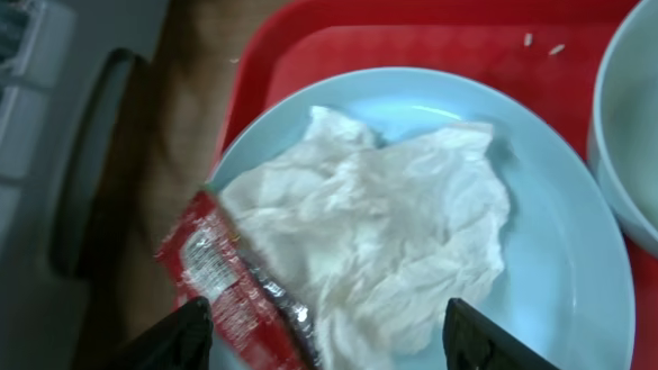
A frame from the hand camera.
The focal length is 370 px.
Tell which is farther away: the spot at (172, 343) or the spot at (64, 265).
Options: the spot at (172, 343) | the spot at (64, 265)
the spot at (64, 265)
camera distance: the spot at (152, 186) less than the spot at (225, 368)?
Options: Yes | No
No
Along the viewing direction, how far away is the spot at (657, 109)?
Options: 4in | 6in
6in
